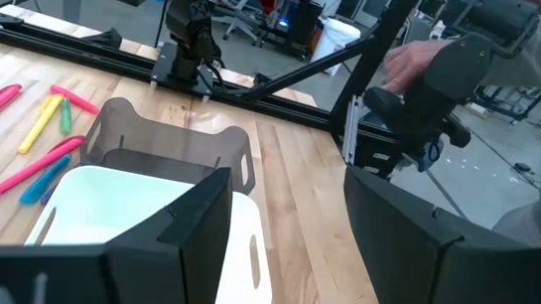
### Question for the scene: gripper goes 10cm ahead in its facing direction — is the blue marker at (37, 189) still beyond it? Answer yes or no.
yes

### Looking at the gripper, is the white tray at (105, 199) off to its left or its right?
left

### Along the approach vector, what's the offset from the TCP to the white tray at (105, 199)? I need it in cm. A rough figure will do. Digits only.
18

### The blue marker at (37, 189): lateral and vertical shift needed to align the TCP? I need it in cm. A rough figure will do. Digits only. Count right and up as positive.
(-26, -13)

